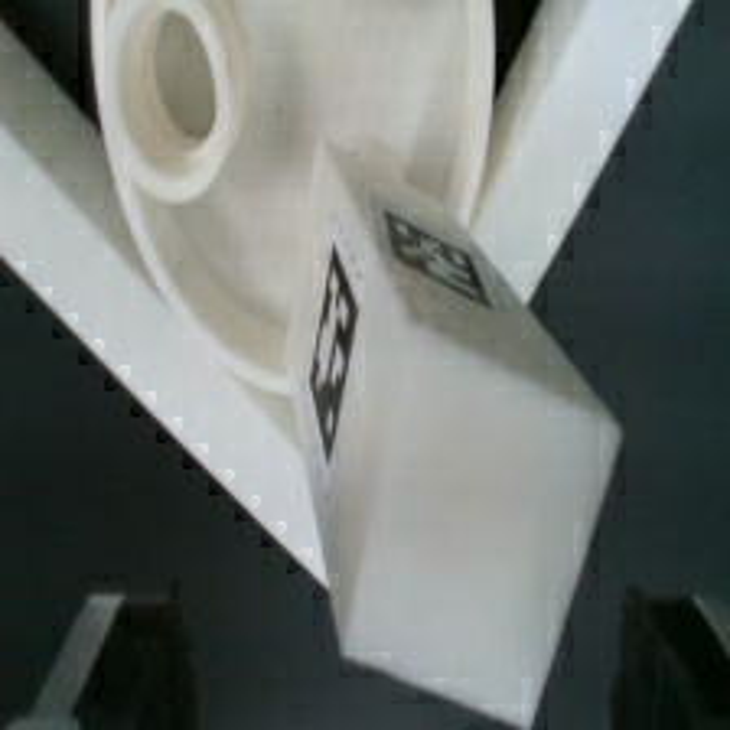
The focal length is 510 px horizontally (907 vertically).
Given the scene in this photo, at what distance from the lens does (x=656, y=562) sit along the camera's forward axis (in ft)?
0.680

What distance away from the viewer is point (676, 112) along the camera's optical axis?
16.3 cm

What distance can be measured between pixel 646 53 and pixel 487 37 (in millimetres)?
39

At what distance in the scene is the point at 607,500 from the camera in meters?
0.200

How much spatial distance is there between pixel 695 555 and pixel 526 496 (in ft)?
0.545

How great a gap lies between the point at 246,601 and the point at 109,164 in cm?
10.7

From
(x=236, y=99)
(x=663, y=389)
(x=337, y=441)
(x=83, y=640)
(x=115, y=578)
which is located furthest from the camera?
(x=115, y=578)

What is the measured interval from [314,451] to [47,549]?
5.99 inches

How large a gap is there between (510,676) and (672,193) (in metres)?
0.125

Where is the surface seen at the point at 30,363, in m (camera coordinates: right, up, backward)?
(-0.121, -0.001, -0.184)

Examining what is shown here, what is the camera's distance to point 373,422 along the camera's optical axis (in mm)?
85

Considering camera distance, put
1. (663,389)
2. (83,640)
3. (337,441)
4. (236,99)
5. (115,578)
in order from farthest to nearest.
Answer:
1. (115,578)
2. (663,389)
3. (236,99)
4. (337,441)
5. (83,640)

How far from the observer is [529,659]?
0.089 meters

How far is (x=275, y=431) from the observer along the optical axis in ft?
0.517

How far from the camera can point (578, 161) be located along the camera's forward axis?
0.137 m

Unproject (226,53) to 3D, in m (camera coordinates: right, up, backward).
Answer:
(-0.038, 0.046, -0.138)

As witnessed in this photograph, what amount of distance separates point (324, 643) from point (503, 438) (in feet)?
0.509

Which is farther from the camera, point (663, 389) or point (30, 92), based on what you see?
point (663, 389)

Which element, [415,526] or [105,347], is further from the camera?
[105,347]

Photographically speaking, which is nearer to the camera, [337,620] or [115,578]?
[337,620]

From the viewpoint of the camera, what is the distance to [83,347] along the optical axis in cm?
18.2

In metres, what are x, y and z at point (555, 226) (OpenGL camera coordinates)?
(0.051, 0.020, -0.141)

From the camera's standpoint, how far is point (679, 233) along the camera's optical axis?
0.568ft
